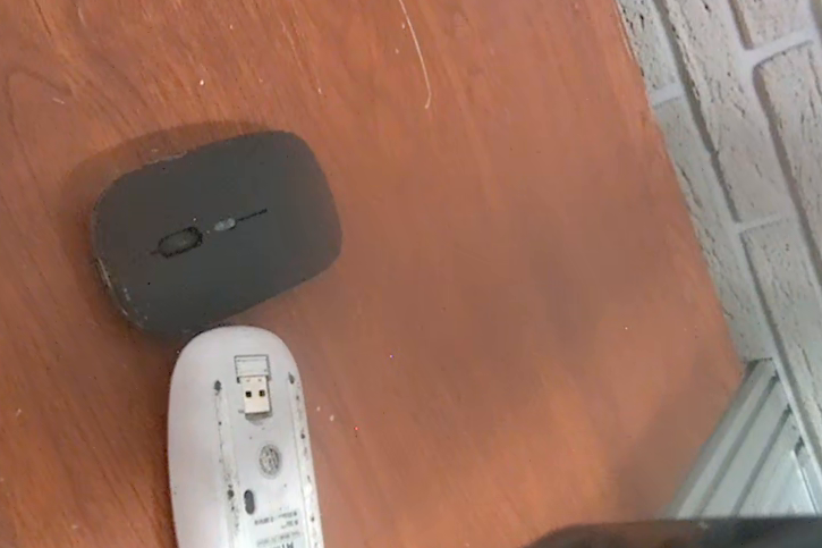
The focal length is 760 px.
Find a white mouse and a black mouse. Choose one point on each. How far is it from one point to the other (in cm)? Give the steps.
White mouse: at (236, 432), depth ≈ 26.4 cm
Black mouse: at (213, 229), depth ≈ 27.9 cm
Difference across the image ≈ 6.8 cm
Depth difference = 27.9 − 26.4 = 1.5 cm
Straight-line distance = √(difference across the image² + depth difference²) = √(6.8² + 1.5²) = 7.0 cm
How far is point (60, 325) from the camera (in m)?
0.254
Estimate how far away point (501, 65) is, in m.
0.449
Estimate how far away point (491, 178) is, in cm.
42.5
